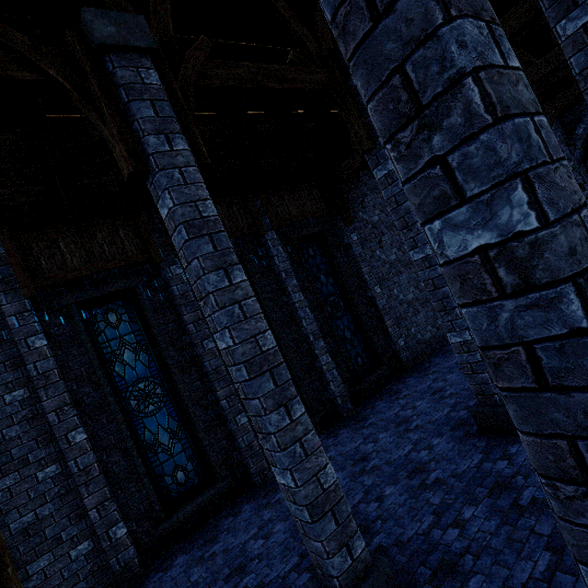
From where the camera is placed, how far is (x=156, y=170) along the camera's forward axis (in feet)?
12.6

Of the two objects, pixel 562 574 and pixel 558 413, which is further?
pixel 562 574

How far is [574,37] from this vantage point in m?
3.81

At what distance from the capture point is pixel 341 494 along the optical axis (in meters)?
3.86

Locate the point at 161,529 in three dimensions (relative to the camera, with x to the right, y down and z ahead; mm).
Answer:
(-2641, 4722, 7075)

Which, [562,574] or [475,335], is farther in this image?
[562,574]

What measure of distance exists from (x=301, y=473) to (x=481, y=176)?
3400mm

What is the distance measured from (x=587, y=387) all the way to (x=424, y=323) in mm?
11951

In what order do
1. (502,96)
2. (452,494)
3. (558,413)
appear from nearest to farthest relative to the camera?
1. (502,96)
2. (558,413)
3. (452,494)

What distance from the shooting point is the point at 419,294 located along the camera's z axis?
12884mm

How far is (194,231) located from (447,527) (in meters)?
4.94

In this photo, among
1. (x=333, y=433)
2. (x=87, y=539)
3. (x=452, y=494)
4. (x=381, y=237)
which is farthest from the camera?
(x=381, y=237)

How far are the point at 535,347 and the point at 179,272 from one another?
811 cm

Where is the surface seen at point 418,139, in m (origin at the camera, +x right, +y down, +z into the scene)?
(0.52, -0.64, 1.44)

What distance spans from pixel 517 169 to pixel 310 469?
3486mm

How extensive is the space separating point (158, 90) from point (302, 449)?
431cm

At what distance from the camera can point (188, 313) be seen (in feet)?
27.5

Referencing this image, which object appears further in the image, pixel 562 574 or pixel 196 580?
pixel 196 580

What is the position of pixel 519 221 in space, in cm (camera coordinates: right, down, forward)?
(82, -26, 125)

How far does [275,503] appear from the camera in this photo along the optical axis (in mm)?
7144

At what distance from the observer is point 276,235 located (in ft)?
33.5

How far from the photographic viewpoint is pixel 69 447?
664 centimetres

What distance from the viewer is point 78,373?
7.23 m
